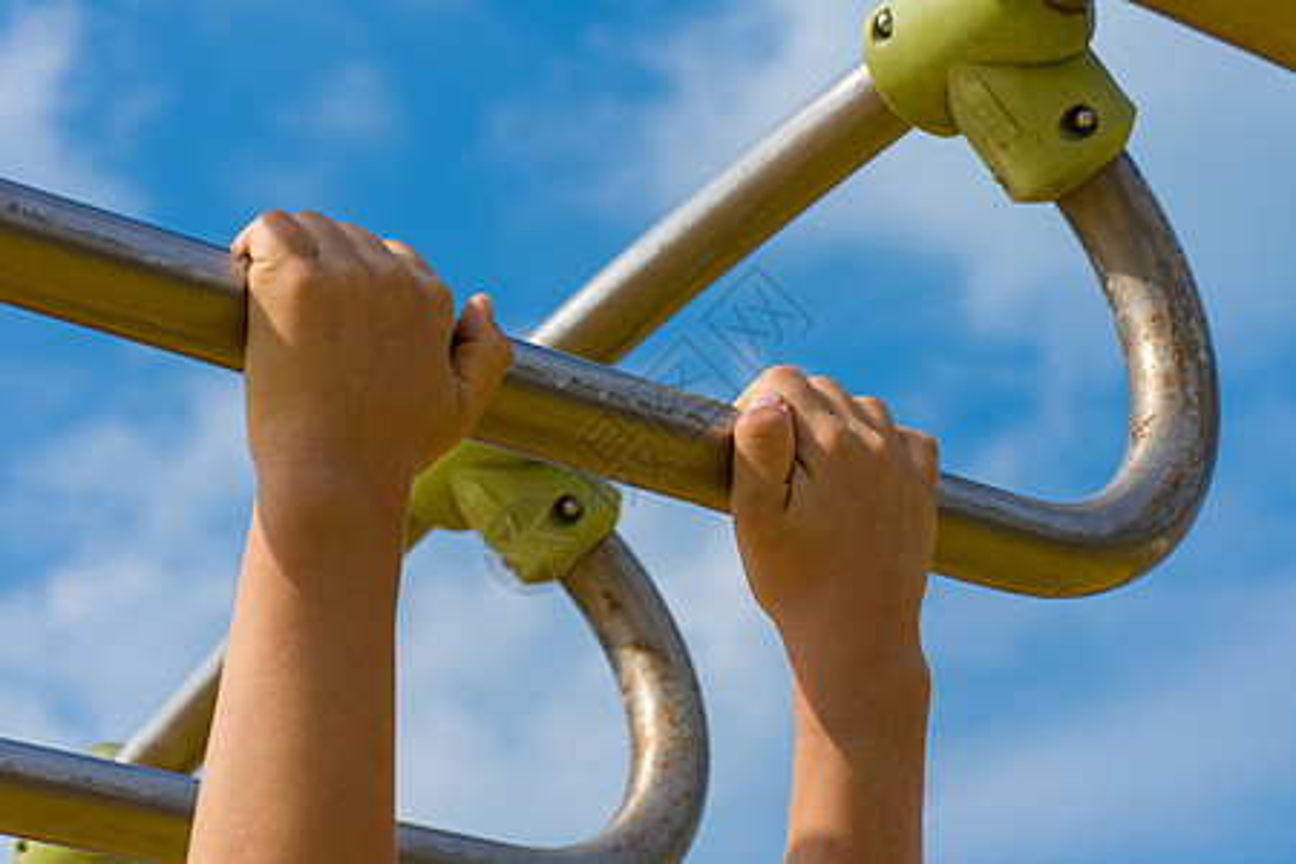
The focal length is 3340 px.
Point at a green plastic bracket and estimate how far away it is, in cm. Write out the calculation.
Position in the image: (516, 508)
Opposite edges: (416, 488), (612, 528)
Apparent size = sqrt((612 - 416)^2 + (528 - 488)^2) = 200 px
Physical size ≈ 8.5 cm
Depth = focal length * physical size / apparent size = 3340 * 8.5 / 200 = 141.9 cm
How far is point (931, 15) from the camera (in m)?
1.234
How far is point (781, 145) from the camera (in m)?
1.340
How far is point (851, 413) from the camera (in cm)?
127.5
